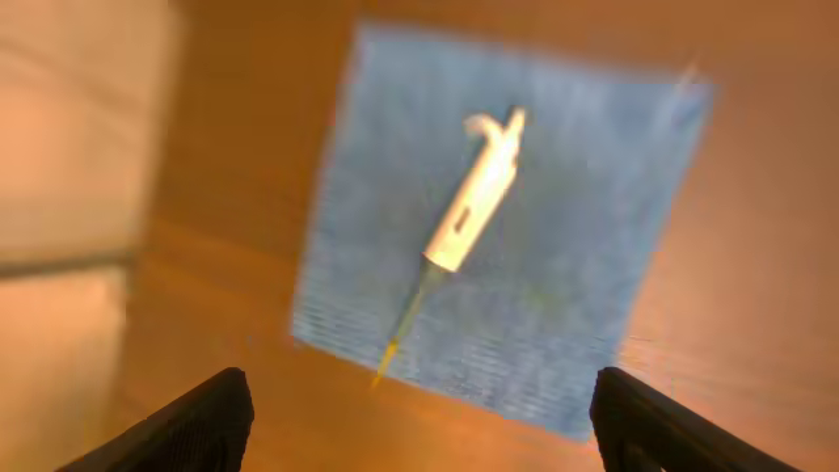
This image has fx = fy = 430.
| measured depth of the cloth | 304 mm |
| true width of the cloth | 246 mm |
